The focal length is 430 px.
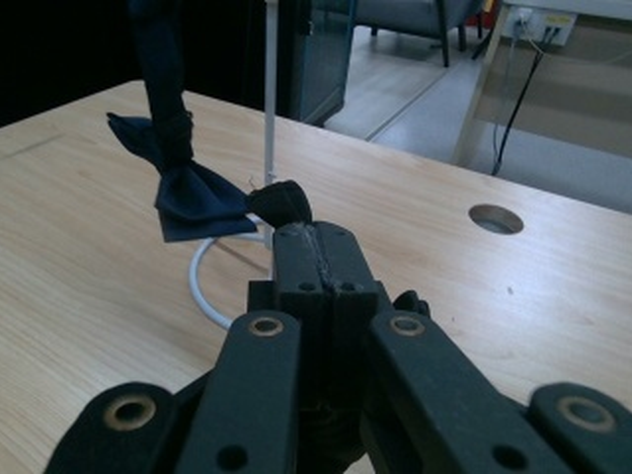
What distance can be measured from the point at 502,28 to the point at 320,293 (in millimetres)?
1460

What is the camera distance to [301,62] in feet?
5.10

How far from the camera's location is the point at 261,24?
134.7 centimetres

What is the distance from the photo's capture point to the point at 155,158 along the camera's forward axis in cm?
21.6

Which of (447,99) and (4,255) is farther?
(447,99)

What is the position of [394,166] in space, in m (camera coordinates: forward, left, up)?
(0.489, -0.086, 0.078)

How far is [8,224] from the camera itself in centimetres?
34.8

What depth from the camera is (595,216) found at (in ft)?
1.46

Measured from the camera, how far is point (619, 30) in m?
1.19

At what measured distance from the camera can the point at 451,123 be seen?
7.494 feet

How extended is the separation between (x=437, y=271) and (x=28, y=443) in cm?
29.8

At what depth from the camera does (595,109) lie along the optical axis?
1320mm

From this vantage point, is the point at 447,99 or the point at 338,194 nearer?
the point at 338,194

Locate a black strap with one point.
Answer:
[283,202]

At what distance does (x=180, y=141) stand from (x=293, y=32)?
138.2cm

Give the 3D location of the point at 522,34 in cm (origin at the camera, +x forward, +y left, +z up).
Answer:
(128.2, -58.7, 58.0)

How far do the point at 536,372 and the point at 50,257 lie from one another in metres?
0.36

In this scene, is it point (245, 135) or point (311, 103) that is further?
point (311, 103)
